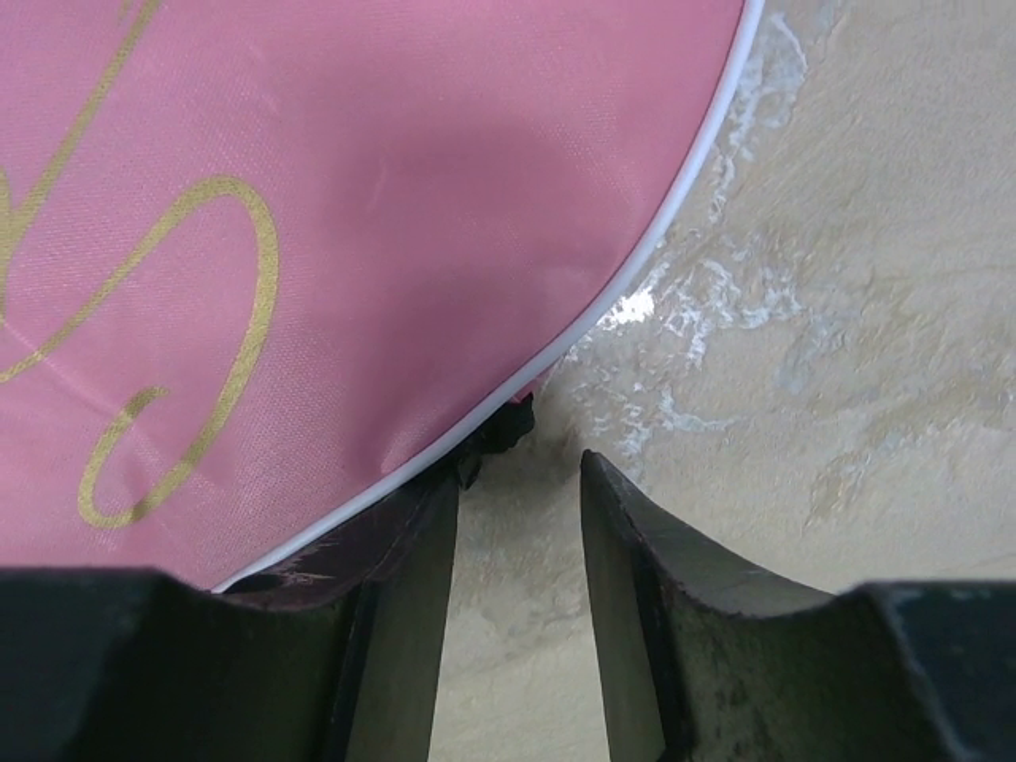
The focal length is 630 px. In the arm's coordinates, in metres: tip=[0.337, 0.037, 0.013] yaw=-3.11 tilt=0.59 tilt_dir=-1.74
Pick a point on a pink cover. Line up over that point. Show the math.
Pink cover: at (308, 229)
Spot straight below the gripper: (512, 459)
Error right in the picture: about -0.040 m
Error up in the picture: about 0.055 m
Picture right, in the arm's axes = (cos(yaw), sin(yaw)) = (cos(-3.11), sin(-3.11)) = (-1.000, -0.032)
Picture up, in the arm's axes = (-sin(yaw), cos(yaw)) = (0.032, -1.000)
Move = error right * picture right + error up * picture up = -0.040 * (-1.000, -0.032) + 0.055 * (0.032, -1.000) = (0.042, -0.054) m
New position = tip + move = (0.337, 0.037) + (0.042, -0.054) = (0.379, -0.017) m
Length of the move = sqrt(0.042^2 + (-0.054)^2) = 0.068 m
Lined up before moving (within 0.02 m)? 0.068 >= 0.02, so no
